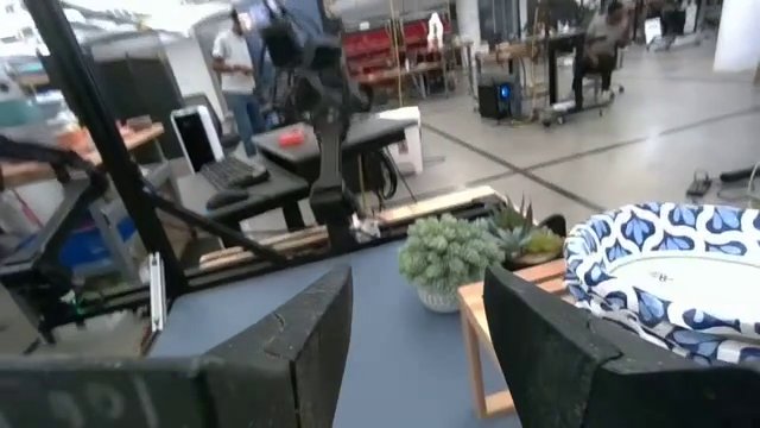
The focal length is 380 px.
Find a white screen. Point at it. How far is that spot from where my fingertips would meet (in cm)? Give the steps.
Where the fingertips would meet: pixel (419, 280), depth ≈ 10.9 cm
White screen: pixel (191, 124), depth ≈ 220.3 cm
Forward = object depth - fingertip depth = 220.3 - 10.9 = 209.4 cm
Right of the fingertips ≈ -111.2 cm
Down from the fingertips ≈ -54.6 cm
Distance = √(forward² + right² + down²) = √(209.4² + (-111.2)² + (-54.6)²) = 243.3 cm
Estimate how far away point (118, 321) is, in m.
0.940
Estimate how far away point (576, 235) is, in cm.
29.2
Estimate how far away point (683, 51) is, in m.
5.390
